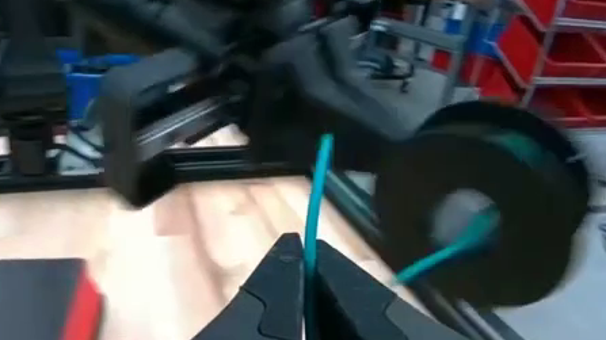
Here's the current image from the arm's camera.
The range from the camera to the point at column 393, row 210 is 15.8 centimeters.
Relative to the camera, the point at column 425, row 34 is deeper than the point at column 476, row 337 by 313.4 centimeters.
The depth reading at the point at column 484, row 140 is 13.5 centimeters.
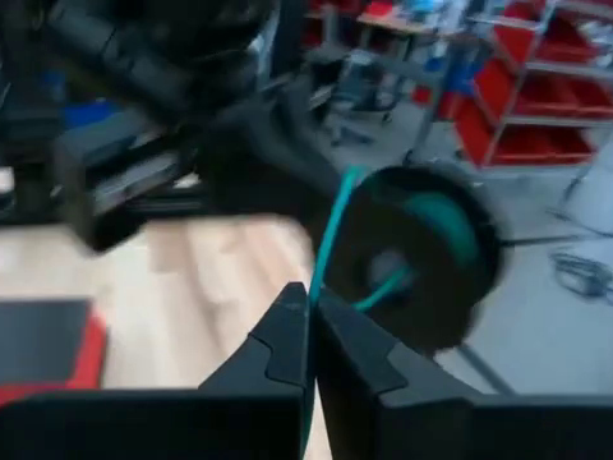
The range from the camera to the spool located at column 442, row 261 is 13.5 centimeters.
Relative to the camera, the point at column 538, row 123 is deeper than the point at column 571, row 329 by 100.9 centimeters.
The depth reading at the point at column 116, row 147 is 14.2 centimeters.
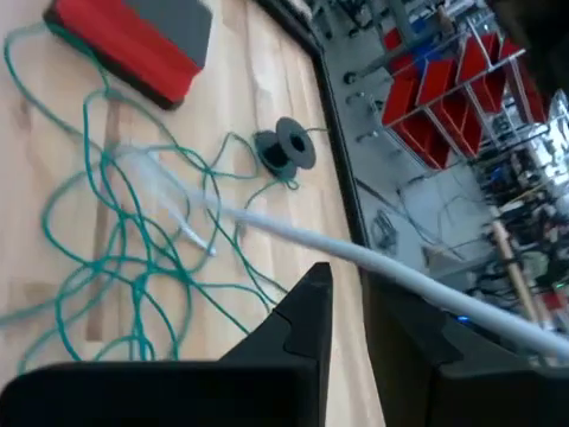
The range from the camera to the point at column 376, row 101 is 349.1 centimeters.
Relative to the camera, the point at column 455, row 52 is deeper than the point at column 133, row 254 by 267.8 centimeters.
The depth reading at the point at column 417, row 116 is 312.5 centimeters.
